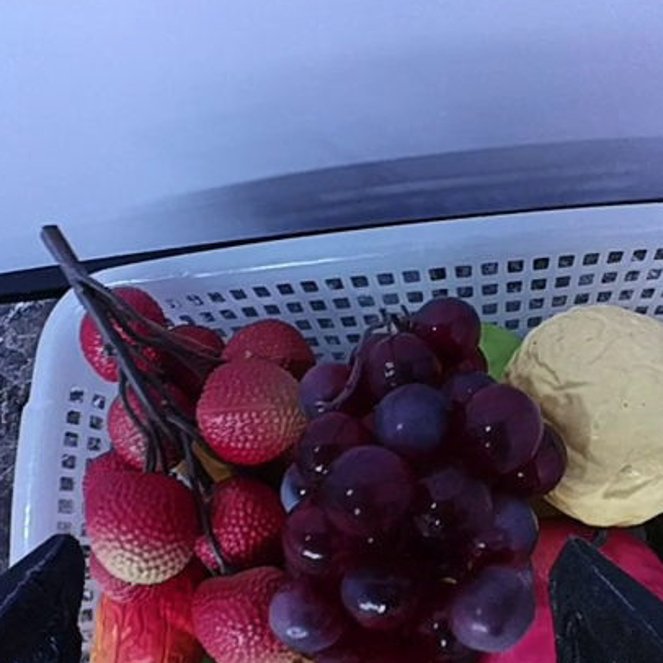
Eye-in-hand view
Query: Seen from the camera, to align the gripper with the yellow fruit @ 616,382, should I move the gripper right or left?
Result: Right
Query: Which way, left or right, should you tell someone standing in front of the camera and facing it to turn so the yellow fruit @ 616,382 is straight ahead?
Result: Left
